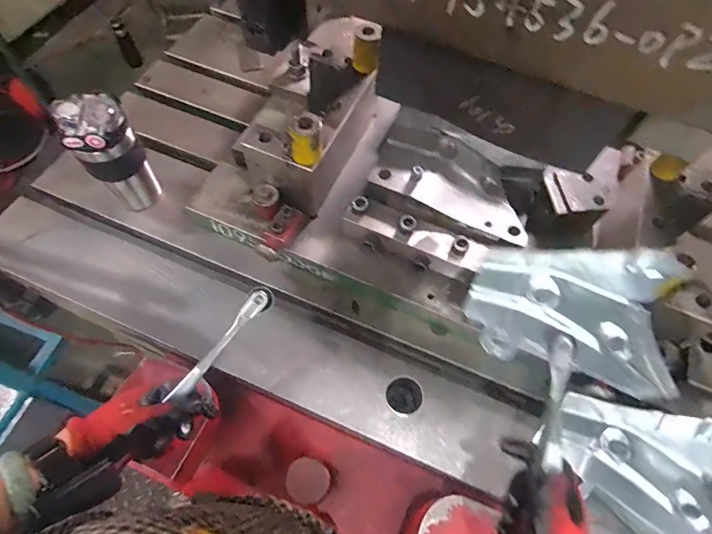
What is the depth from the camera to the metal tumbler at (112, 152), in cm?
60.7
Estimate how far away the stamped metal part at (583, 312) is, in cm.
43.8
